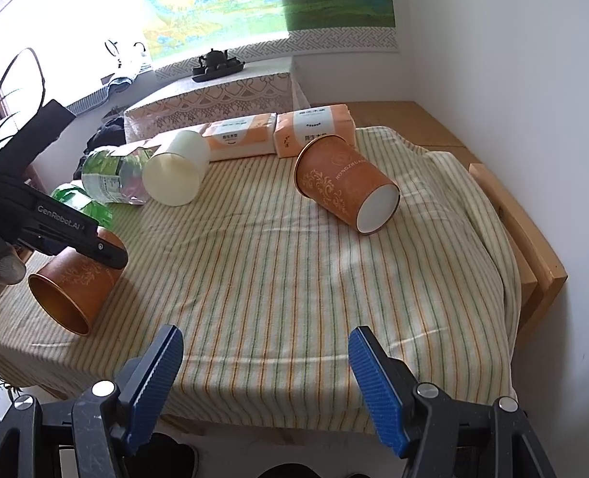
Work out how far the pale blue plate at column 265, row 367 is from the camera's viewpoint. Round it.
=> There isn't a pale blue plate in this view.
How far into the scene is the spot at column 339, row 79, counting from the camera? Round it.
=> About 1.59 meters from the camera.
Could you estimate how far the spot at column 46, row 274 is from the camera? Round it.
=> Looks like 0.17 meters.
